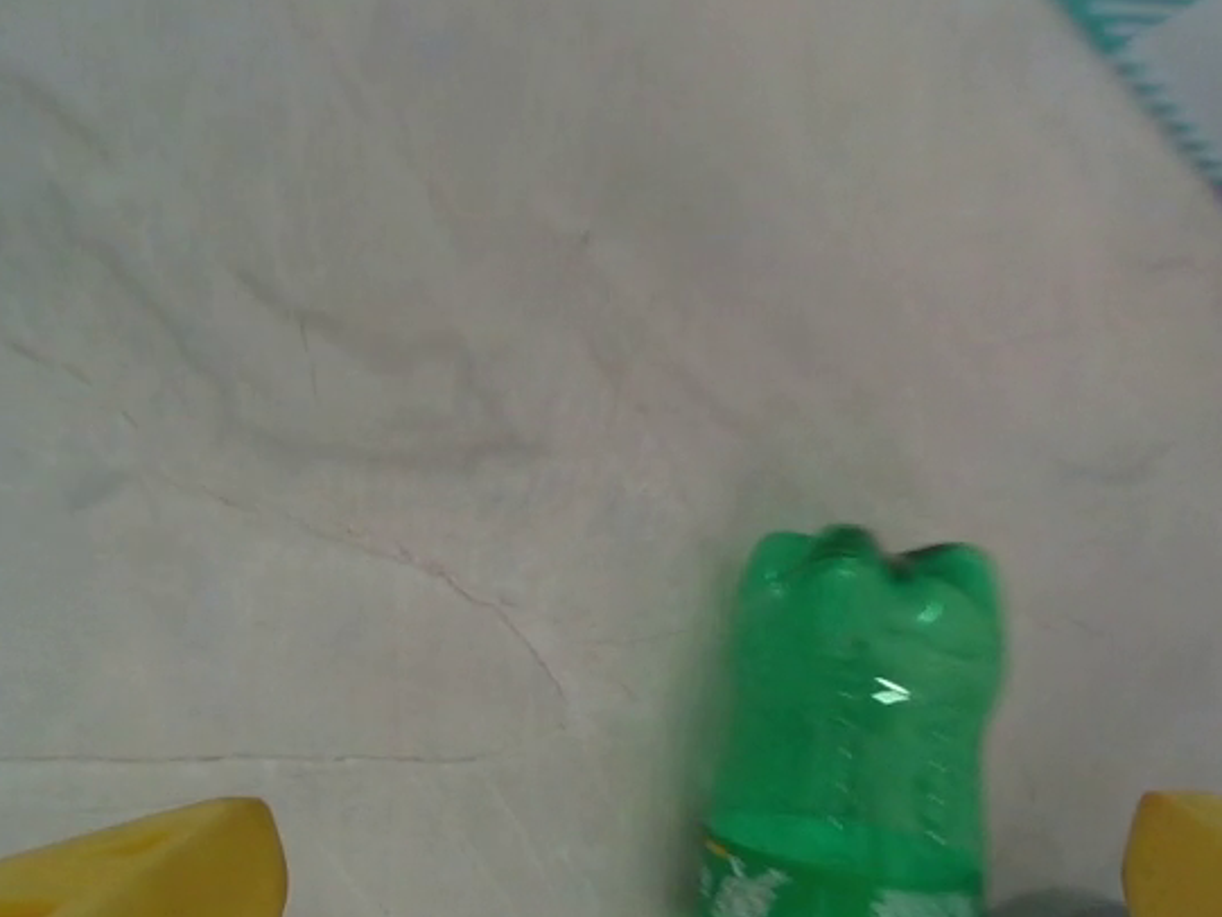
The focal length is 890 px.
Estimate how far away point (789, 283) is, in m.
0.24
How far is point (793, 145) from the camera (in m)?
0.24
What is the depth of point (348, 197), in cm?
18.0
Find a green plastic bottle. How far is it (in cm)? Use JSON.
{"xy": [839, 911], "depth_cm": 16.7}
